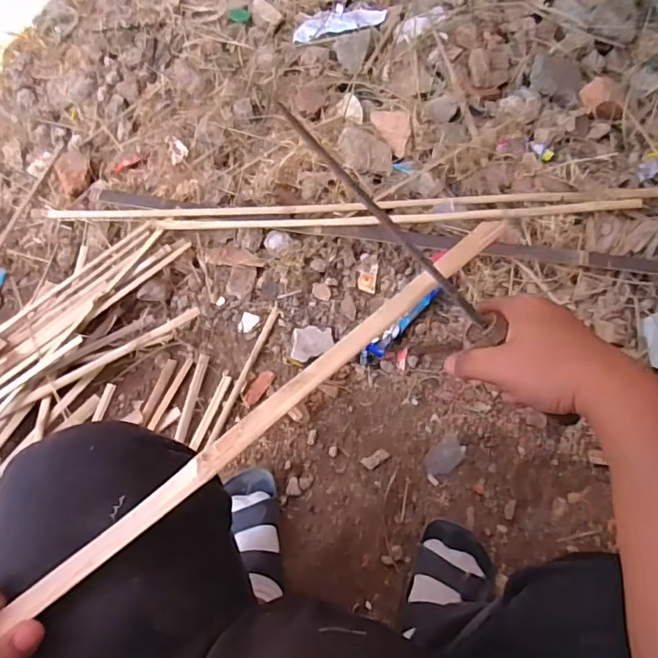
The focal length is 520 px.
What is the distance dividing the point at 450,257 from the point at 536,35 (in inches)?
34.53

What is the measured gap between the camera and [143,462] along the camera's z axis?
1.268 ft

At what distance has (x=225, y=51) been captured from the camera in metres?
1.07

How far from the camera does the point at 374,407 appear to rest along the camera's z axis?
0.82m

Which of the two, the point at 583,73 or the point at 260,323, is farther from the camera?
the point at 583,73

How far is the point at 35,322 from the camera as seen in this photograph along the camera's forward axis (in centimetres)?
84.4

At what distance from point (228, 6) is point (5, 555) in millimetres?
1111

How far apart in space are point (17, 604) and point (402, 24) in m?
1.12

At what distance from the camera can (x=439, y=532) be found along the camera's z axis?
0.71m

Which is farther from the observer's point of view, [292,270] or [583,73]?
[583,73]

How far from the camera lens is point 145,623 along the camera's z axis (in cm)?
33.4

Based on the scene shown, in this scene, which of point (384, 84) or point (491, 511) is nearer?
point (491, 511)

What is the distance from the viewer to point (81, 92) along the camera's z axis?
40.99 inches

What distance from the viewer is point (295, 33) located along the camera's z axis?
1076 mm

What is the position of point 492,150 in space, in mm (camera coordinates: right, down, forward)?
(290, -315, 926)

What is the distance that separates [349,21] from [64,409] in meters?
0.92

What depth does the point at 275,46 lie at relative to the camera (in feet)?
3.51

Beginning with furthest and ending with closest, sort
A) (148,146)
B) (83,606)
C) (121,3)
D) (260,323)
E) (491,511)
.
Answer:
(121,3)
(148,146)
(260,323)
(491,511)
(83,606)

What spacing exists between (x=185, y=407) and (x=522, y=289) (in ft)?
1.86

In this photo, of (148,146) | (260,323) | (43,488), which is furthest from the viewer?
(148,146)

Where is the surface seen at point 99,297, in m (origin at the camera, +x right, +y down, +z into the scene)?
(-0.368, -0.049, 0.835)

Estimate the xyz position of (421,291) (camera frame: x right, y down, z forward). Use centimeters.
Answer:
(7.0, -2.8, 39.3)

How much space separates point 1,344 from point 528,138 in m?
0.95
